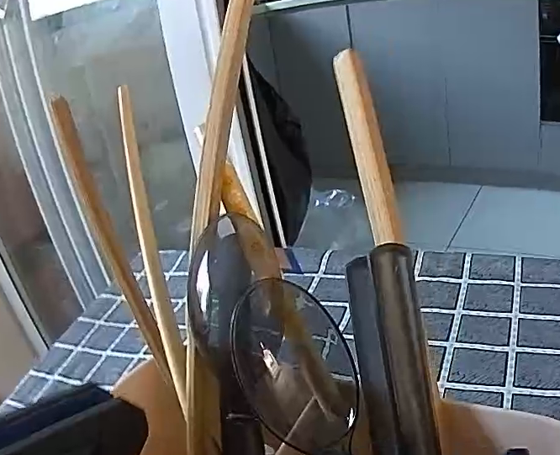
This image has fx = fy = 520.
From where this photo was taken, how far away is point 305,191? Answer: 0.95 m
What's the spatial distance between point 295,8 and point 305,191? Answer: 1.21 m
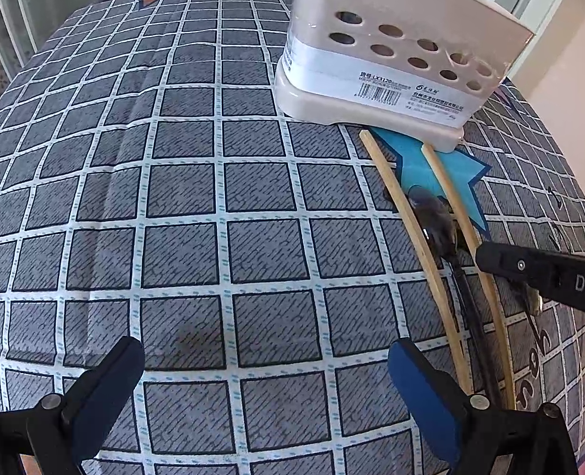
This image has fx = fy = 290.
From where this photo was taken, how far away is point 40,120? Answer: 0.16 m
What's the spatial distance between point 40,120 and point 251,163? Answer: 0.19 m
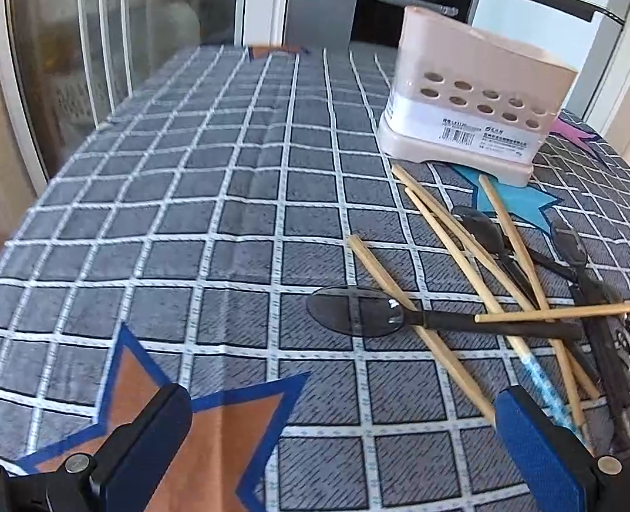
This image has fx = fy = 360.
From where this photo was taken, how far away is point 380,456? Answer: 0.13 m
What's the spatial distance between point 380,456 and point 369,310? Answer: 0.07 m
